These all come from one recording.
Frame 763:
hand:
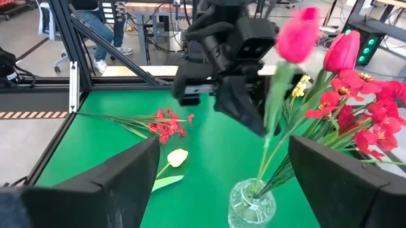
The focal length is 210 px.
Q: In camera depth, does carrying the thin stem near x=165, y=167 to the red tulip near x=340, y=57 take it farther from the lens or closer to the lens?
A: Closer
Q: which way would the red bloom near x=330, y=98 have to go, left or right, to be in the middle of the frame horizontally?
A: Left
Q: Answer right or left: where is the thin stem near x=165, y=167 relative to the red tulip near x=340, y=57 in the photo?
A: Left
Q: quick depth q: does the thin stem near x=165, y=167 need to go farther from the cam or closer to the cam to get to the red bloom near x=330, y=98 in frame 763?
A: Closer
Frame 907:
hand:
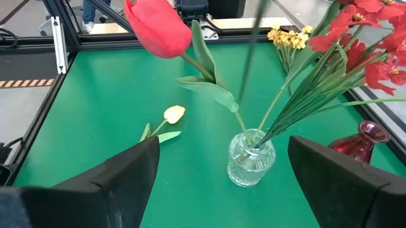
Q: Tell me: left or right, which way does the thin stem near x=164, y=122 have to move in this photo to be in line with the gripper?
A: Right
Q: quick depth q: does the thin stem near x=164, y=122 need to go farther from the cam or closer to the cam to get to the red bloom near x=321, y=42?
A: Closer
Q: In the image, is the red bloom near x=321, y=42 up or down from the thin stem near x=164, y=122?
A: Up
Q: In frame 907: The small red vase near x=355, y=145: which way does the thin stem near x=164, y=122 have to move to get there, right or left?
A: Right
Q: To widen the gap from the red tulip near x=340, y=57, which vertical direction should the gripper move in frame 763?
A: Down
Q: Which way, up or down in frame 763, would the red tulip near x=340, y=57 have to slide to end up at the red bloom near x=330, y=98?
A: Down
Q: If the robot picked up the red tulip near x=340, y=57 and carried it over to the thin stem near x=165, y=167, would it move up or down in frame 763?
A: Down
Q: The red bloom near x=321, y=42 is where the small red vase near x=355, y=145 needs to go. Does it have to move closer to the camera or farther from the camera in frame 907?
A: Closer
